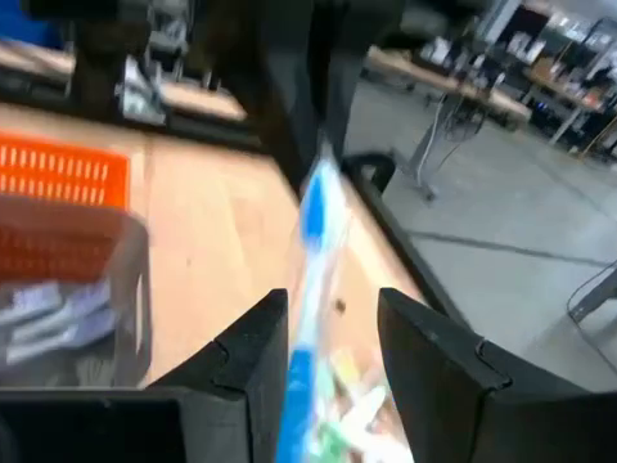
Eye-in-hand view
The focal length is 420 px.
Q1. If I drew a straight line from the point at (x=537, y=302) to the point at (x=522, y=113), how long would it be?
A: 123 cm
B: 75 cm
A1. A

Q2. What's the distance between the point at (x=510, y=317) and the point at (x=408, y=380)?
A: 828 cm
B: 234 cm
C: 440 cm
D: 124 cm
A2. B

Q3. Work out how far the point at (x=490, y=302) is from the point at (x=235, y=255).
A: 333 cm
B: 207 cm
A3. B

Q4. Depth estimate for the point at (x=510, y=317), please.
A: 396 cm
B: 729 cm
C: 1342 cm
D: 215 cm
A4. D

Q5. What's the front-to-back distance from the point at (x=408, y=380) to the point at (x=537, y=302), relative to the camera?
A: 230 cm
B: 115 cm
A5. A

Q6. How far away does the point at (x=522, y=113) sit from the point where this was shot?
A: 67 cm
B: 33 cm
C: 136 cm
D: 276 cm
A6. D

